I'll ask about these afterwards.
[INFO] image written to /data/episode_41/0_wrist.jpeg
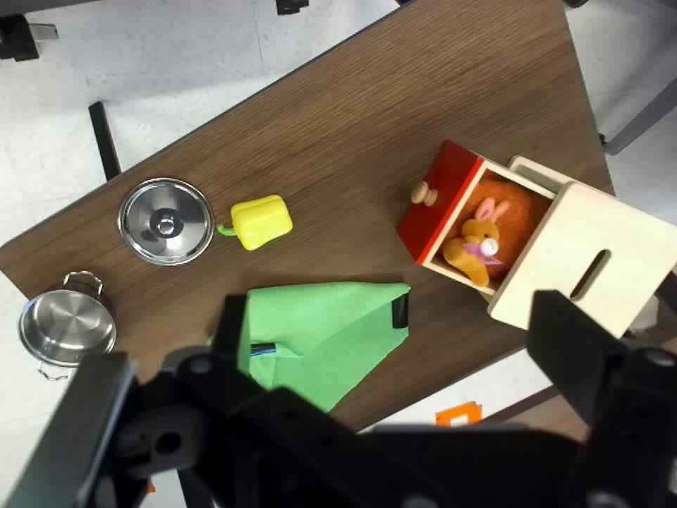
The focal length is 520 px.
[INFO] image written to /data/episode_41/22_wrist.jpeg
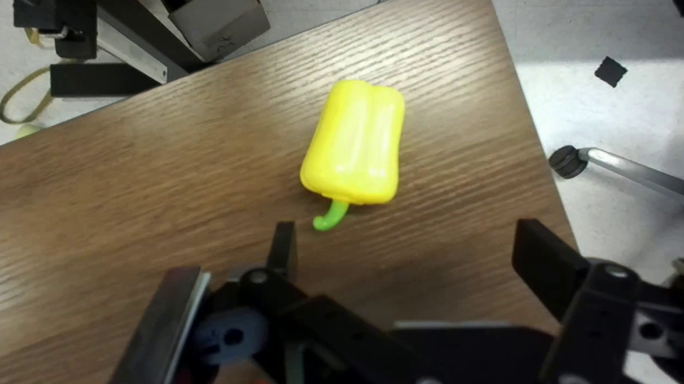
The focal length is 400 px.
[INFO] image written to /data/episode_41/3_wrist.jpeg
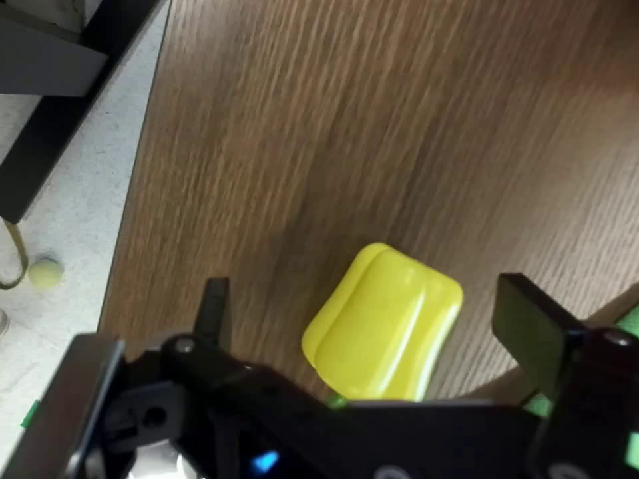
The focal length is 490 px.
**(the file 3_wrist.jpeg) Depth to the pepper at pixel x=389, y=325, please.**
192 millimeters.

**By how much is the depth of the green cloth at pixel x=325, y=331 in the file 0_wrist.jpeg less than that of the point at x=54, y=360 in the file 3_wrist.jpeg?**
340 millimeters.

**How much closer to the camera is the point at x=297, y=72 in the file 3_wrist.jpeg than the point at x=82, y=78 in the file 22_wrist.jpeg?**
646 millimeters.

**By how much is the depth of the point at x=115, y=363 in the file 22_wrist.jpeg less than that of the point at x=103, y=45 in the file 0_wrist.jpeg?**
845 millimeters.

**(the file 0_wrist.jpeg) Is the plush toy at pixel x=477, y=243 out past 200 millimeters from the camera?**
Yes.

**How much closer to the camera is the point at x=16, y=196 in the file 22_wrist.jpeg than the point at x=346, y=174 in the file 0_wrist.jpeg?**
331 millimeters.

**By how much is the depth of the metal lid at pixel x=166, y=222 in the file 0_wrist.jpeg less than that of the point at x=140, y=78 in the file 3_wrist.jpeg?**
253 millimeters.

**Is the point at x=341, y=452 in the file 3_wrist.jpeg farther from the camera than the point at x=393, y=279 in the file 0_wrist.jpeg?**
No.

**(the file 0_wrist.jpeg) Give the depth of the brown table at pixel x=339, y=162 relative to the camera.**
551 millimeters.

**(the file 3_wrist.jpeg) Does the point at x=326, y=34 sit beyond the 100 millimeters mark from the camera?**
Yes.

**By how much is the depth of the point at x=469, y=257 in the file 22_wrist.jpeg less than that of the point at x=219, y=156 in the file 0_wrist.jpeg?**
293 millimeters.

